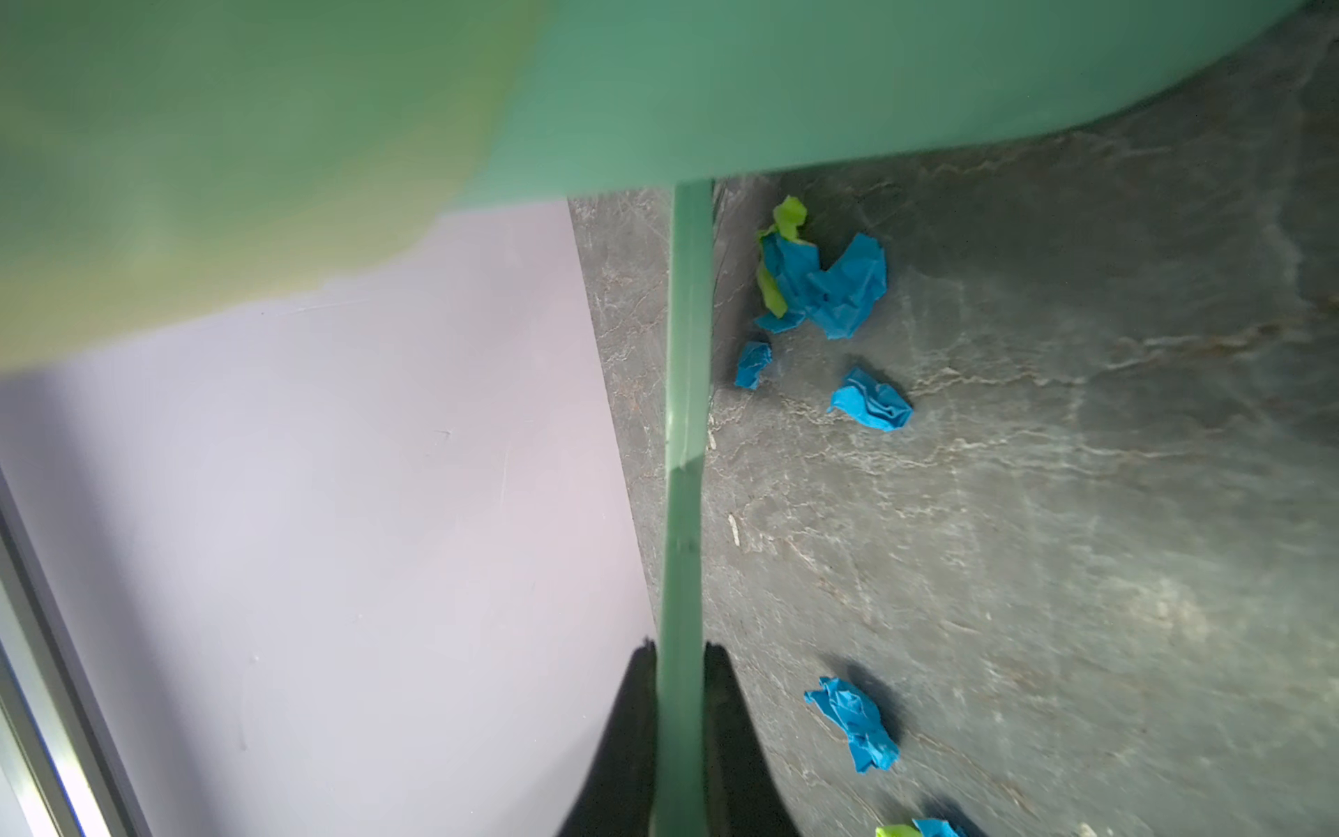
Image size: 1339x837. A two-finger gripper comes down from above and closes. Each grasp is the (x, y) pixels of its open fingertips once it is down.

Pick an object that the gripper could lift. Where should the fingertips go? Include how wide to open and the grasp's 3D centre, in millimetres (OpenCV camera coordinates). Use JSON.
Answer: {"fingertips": [[898, 785], [902, 703]], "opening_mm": 40, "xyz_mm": [85, 123, 179]}

